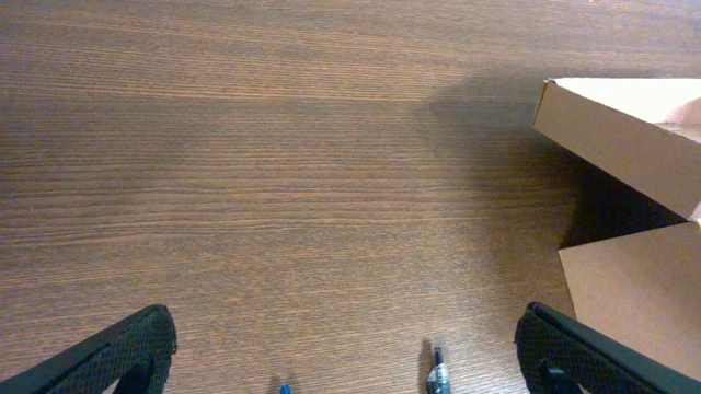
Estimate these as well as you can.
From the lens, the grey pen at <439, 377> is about 230mm away.
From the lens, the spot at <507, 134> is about 309mm away.
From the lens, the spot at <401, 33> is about 323mm away.
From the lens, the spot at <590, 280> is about 257mm away.
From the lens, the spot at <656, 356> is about 221mm away.
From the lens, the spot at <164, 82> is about 266mm away.
